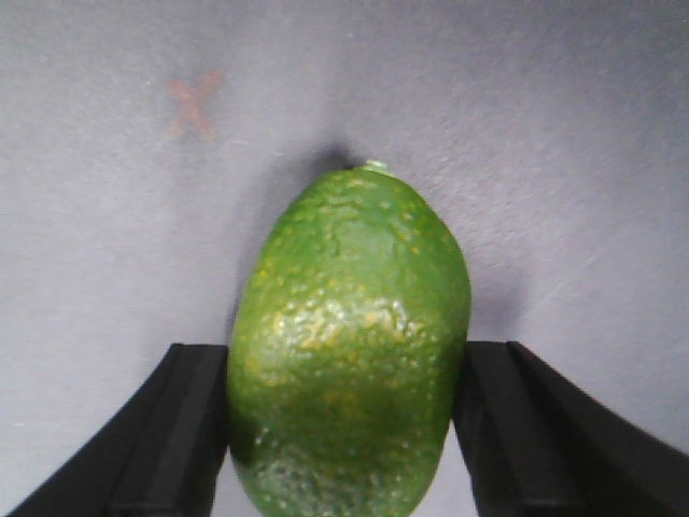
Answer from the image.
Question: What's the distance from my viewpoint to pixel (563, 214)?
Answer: Roughly 162 millimetres.

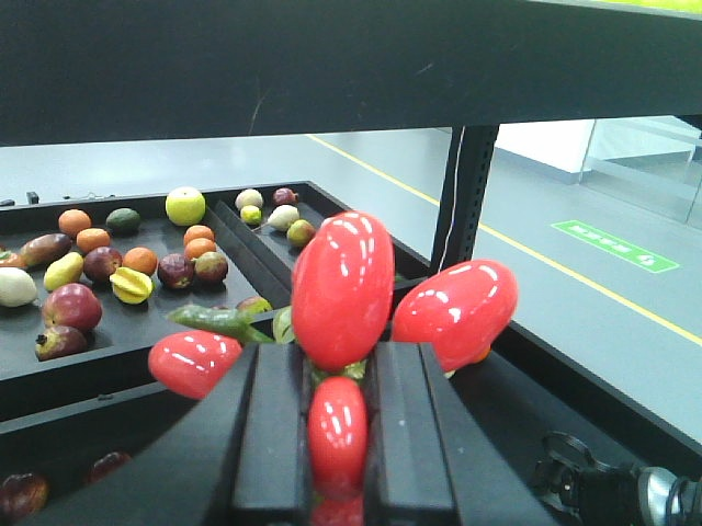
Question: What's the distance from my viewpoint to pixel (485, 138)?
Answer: Roughly 1004 millimetres.

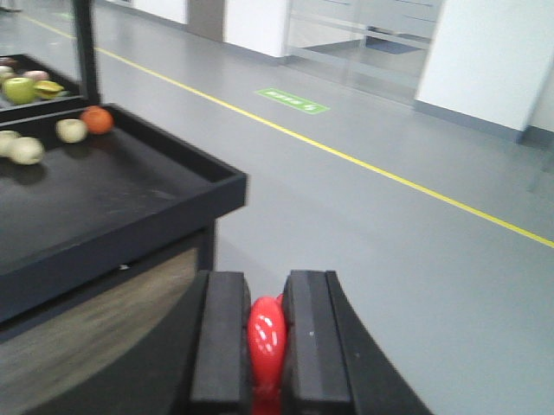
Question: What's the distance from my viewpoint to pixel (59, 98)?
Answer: Roughly 1587 millimetres.

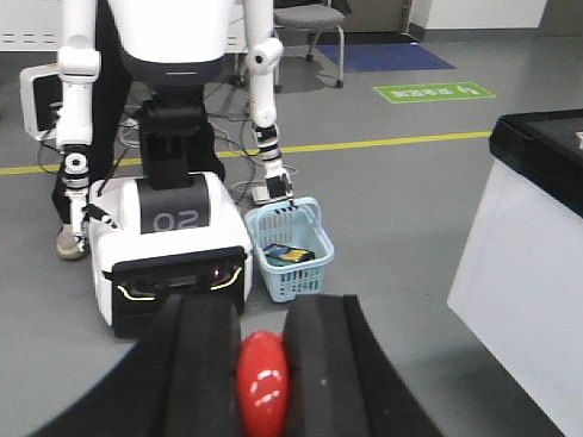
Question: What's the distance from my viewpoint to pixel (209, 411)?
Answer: Roughly 90 millimetres.

